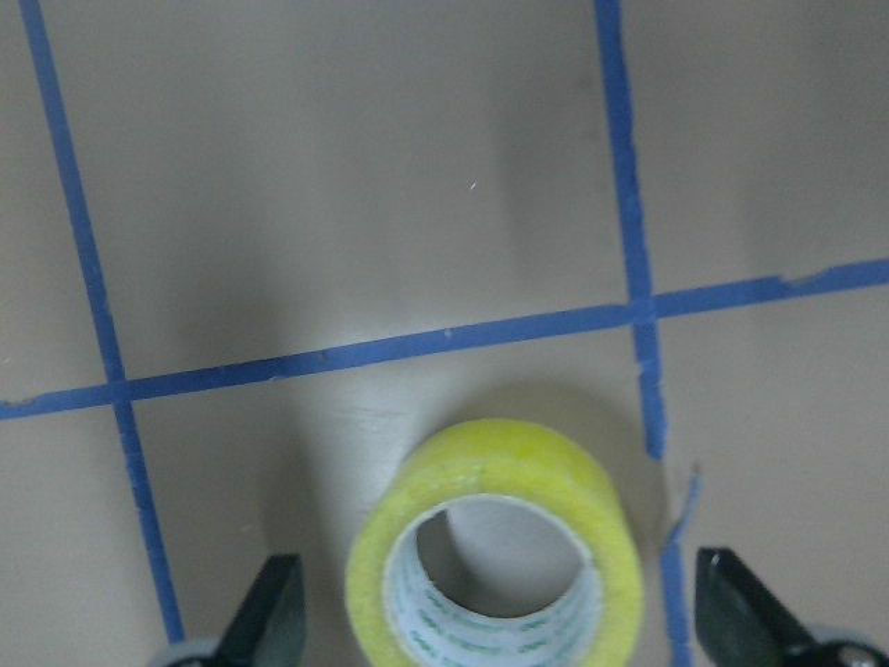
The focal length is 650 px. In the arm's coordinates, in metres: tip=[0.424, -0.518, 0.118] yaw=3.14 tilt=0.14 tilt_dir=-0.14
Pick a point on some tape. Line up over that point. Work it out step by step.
Tape: pixel (520, 464)
Going straight down, the gripper lands at: (510, 476)
Error right in the image ≈ 0.004 m
Error up in the image ≈ 0.004 m
Image right, in the arm's axes = (cos(yaw), sin(yaw)) = (cos(3.14), sin(3.14)) = (-1.000, 0.002)
Image up, in the arm's axes = (-sin(yaw), cos(yaw)) = (-0.002, -1.000)
Move = error right × image right + error up × image up = 0.004 × (-1.000, 0.002) + 0.004 × (-0.002, -1.000) = (-0.004, -0.004) m
Goal = tip + move = (0.424, -0.518) + (-0.004, -0.004) = (0.420, -0.522) m
Length of the move = √((-0.004)² + (-0.004)²) = 0.006 m
Lined up before moving (within 0.02 m)? 0.006 < 0.02, so yes
